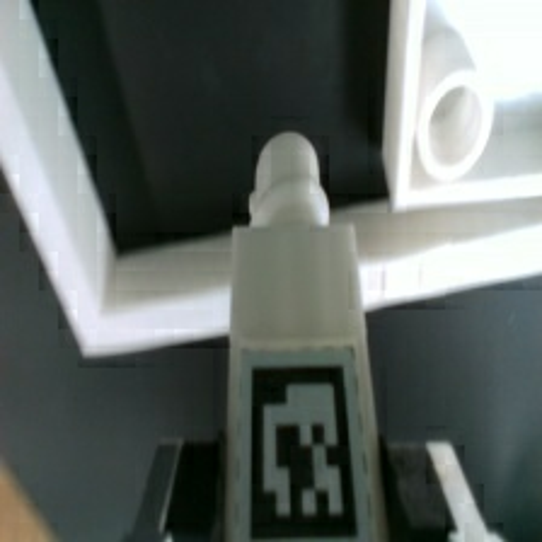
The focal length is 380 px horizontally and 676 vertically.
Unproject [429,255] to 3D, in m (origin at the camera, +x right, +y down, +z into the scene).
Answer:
(0.084, -0.003, 0.207)

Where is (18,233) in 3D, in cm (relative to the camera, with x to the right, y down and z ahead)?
(-16.4, -1.2, 24.5)

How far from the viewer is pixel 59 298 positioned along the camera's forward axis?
269mm

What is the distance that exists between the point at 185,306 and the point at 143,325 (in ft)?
0.092

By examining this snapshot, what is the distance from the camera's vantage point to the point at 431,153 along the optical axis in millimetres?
185

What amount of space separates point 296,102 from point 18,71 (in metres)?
0.135

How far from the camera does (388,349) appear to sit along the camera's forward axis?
282mm

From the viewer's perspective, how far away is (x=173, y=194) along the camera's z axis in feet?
0.763

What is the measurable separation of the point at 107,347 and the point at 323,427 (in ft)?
0.663

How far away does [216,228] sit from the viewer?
0.242 metres

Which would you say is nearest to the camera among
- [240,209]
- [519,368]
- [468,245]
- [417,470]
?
[417,470]

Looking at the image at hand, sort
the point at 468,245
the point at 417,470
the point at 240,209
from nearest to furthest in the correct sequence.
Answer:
the point at 417,470, the point at 468,245, the point at 240,209

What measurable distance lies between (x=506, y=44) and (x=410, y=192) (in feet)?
0.206

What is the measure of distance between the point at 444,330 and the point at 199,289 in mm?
173

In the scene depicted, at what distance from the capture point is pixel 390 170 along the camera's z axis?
0.653ft

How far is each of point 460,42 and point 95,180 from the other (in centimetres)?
20.3

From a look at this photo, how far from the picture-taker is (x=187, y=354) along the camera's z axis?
0.290 metres

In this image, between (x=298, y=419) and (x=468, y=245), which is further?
(x=468, y=245)

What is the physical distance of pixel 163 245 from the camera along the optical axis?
247 millimetres

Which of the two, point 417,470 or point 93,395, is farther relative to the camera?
point 93,395

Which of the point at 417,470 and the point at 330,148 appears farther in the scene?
the point at 330,148

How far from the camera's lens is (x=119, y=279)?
24.2cm

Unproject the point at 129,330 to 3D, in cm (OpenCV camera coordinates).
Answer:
(-8.9, 2.2, 23.4)
